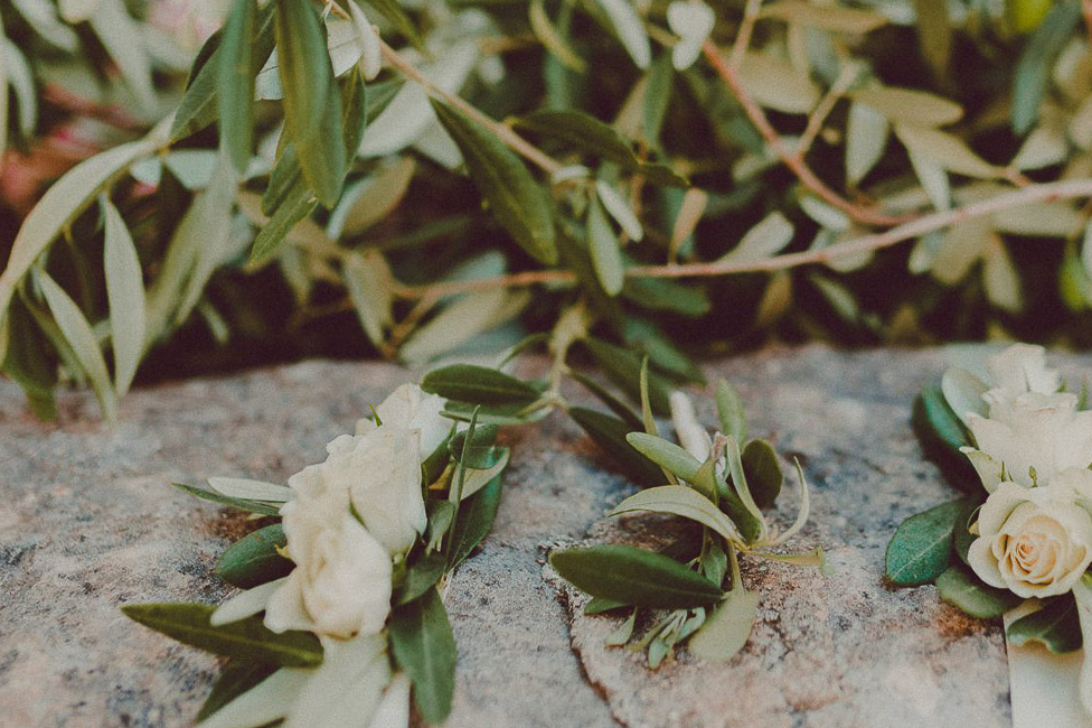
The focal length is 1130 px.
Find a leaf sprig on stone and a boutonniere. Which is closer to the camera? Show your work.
Leaf sprig on stone: pixel (697, 532), depth ≈ 26.5 cm
Boutonniere: pixel (342, 595), depth ≈ 22.2 cm
Compare the depths: 22.2 < 26.5
Answer: boutonniere
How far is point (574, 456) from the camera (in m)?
0.31
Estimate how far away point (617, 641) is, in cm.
24.2
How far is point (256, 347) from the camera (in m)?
0.40
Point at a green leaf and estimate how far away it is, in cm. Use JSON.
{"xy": [308, 91], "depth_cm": 22.6}
